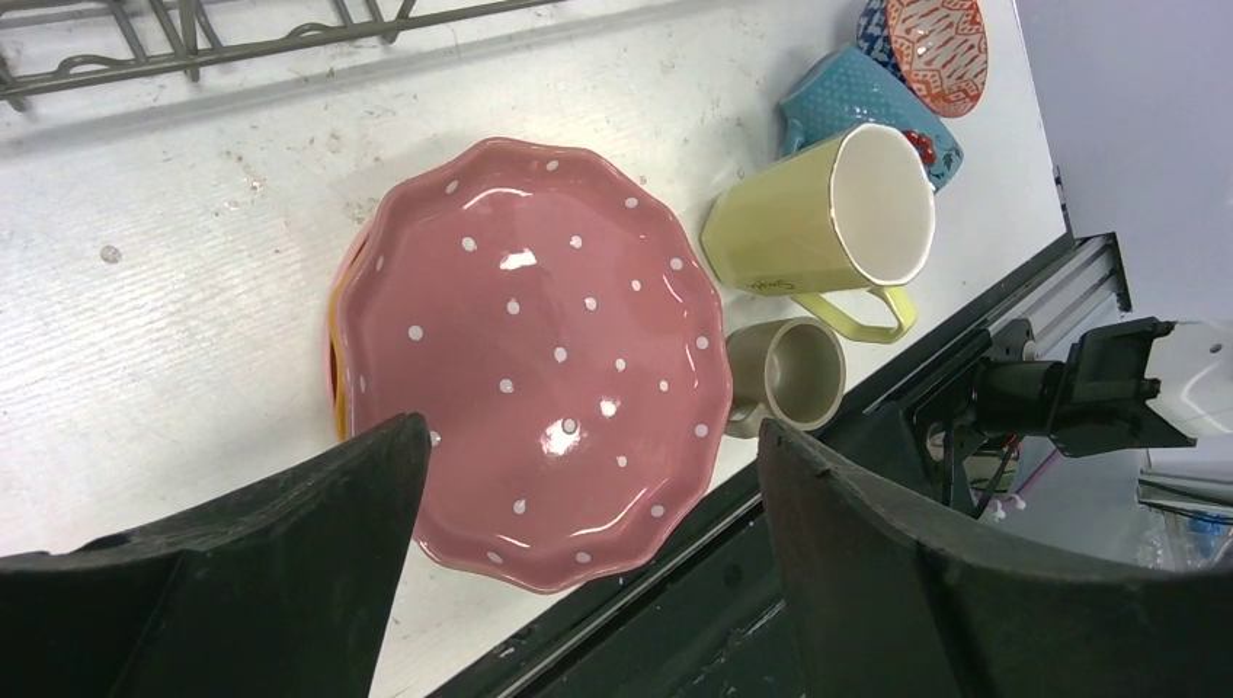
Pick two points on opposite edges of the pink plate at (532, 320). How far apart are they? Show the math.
Actual size: about 19.2 cm
Edge pixels: (427, 171), (640, 564)
Size in pixels = sqrt((640 - 427)^2 + (564 - 171)^2) = 447 px
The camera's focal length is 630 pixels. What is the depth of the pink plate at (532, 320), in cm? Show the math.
Depth = focal length * actual size / size in pixels = 630 * 19.2 / 447 = 27.1 cm
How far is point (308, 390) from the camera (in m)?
0.281
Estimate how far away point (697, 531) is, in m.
0.397
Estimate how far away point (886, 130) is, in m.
0.315
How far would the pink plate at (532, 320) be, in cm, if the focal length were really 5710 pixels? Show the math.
Depth = focal length * actual size / size in pixels = 5710 * 19.2 / 447 = 245.3 cm
